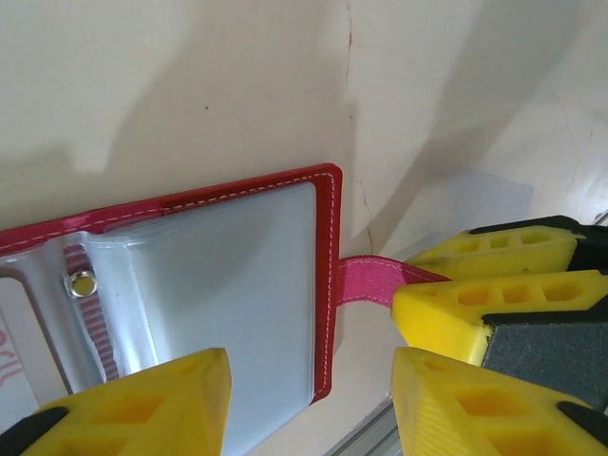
finger alignment to the wallet located at (115, 292) ... left by 45 millimeters, up by 22 millimeters
the white credit card located at (30, 377) L/R ... left
